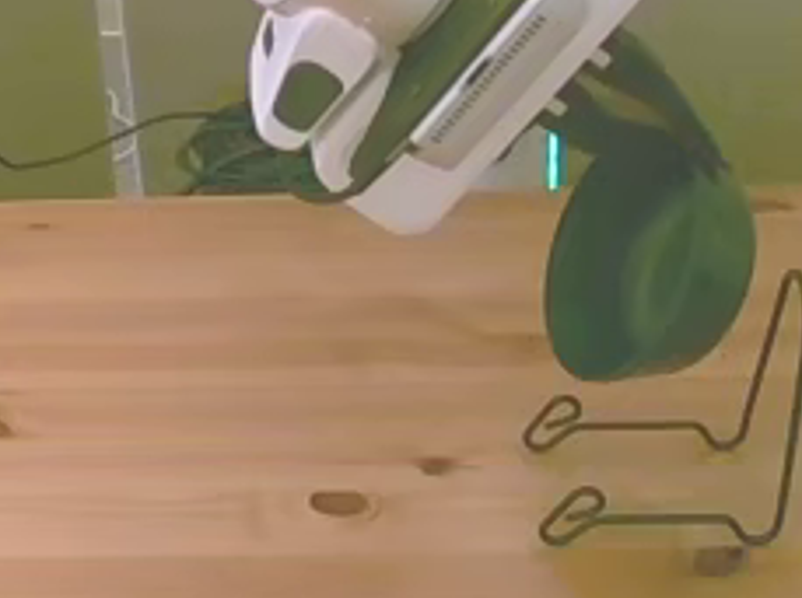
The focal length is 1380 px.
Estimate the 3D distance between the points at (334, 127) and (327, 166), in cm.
2.0
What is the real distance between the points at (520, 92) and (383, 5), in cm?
8.6
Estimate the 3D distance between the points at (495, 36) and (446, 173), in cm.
6.6
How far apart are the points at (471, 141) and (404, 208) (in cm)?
4.2
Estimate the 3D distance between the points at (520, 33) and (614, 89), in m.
0.06
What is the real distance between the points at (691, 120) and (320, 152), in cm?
16.2
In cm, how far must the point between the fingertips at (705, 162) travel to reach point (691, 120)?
3.3
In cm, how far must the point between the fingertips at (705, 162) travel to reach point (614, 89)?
7.0
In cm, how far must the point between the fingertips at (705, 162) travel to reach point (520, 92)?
10.7
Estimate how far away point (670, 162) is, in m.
0.60
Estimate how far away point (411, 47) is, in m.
0.54
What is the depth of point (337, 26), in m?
0.52
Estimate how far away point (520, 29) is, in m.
0.55
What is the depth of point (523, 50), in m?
0.55
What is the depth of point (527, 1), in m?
0.54
